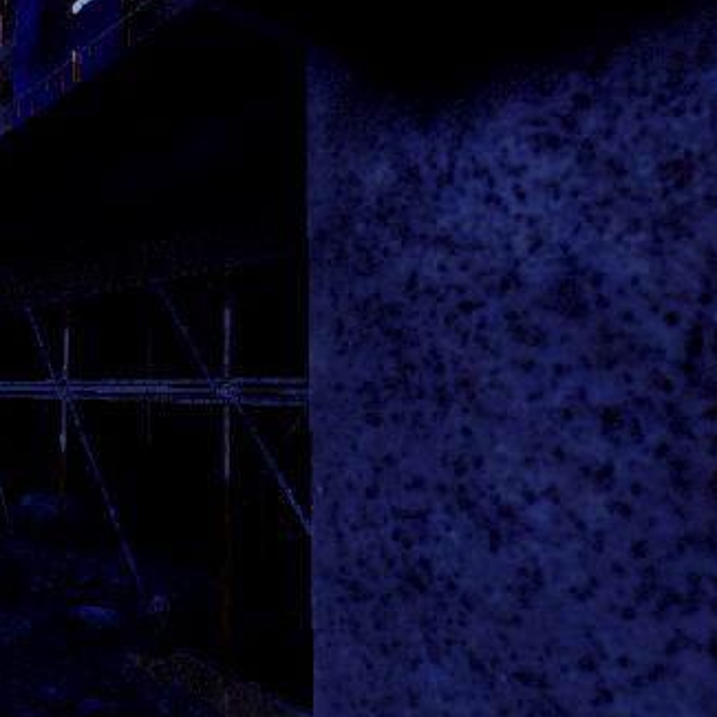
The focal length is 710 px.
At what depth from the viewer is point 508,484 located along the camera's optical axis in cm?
56

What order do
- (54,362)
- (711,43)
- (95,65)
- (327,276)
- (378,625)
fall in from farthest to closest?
(95,65), (54,362), (327,276), (378,625), (711,43)

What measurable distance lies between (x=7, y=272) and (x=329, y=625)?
1.34 m

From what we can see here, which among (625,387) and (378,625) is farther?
(378,625)

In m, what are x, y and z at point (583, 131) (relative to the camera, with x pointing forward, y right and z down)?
(0.52, 0.16, -0.17)

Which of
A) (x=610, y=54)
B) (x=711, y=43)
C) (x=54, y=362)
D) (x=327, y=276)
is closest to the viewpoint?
(x=711, y=43)

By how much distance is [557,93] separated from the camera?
0.54 m

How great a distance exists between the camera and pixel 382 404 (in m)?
0.65

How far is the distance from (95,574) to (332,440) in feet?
31.5

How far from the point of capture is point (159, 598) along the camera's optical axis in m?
7.90

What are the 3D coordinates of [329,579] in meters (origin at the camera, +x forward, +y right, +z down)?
(0.69, -0.03, 0.20)

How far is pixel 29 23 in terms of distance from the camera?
73.1 ft

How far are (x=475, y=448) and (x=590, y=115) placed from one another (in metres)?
0.27

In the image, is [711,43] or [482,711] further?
[482,711]

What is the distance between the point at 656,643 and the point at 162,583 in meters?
9.31

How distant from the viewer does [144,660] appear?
714 centimetres

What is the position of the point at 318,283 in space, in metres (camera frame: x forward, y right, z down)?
(0.70, -0.04, -0.08)

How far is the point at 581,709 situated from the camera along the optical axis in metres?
0.53

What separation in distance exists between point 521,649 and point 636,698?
81 mm

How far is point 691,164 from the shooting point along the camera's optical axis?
0.48m

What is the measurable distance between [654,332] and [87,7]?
24589 mm

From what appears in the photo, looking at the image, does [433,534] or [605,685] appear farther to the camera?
[433,534]

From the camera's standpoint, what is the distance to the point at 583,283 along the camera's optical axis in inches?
20.7
